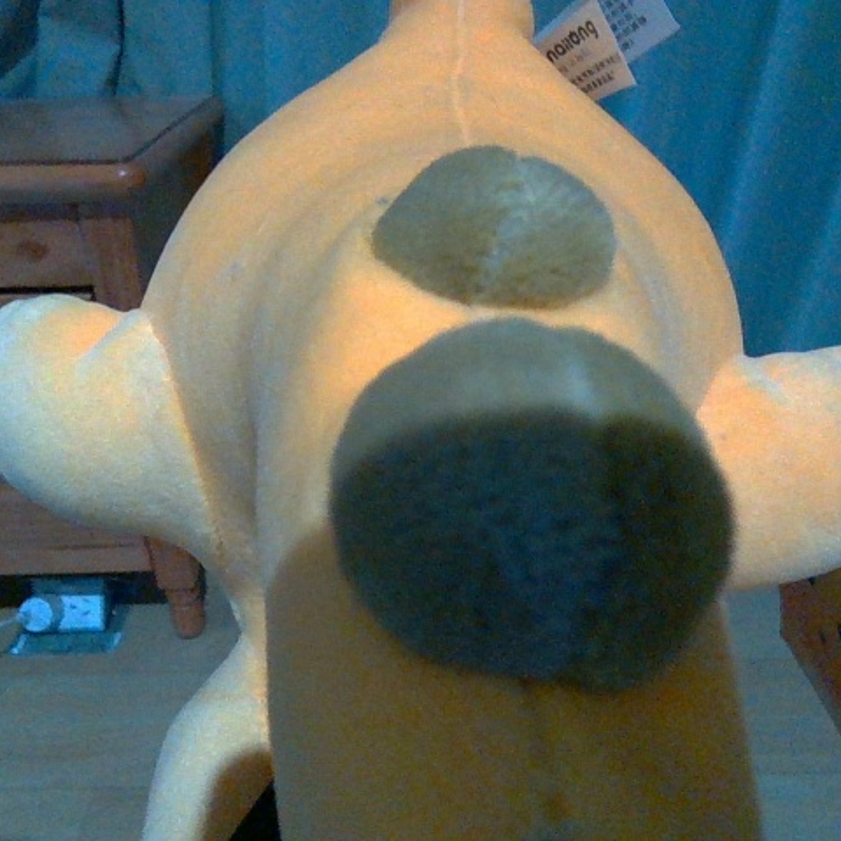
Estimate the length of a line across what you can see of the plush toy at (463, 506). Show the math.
Actual size ≈ 12.3 cm
Edge pixels: (168, 736), (733, 298)
Size in the image = sqrt((733 - 168)^2 + (736 - 298)^2) = 715 px
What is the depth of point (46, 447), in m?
0.114
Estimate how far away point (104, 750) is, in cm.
68.8
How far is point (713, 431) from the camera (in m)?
0.113
